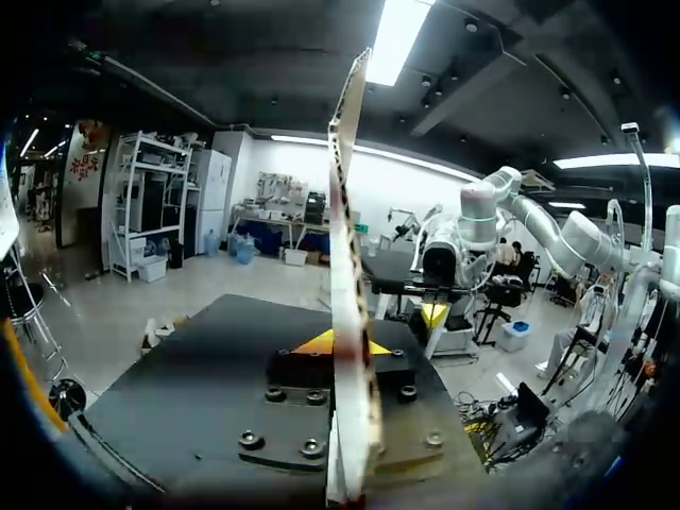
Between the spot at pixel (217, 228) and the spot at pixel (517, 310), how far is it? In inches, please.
242.1 inches
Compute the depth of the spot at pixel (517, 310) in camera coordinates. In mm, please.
3271 millimeters
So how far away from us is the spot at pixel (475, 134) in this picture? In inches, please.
144.6 inches
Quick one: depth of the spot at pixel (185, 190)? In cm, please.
281.7 centimeters
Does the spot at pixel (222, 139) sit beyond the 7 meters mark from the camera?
no
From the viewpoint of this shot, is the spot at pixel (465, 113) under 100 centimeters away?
no
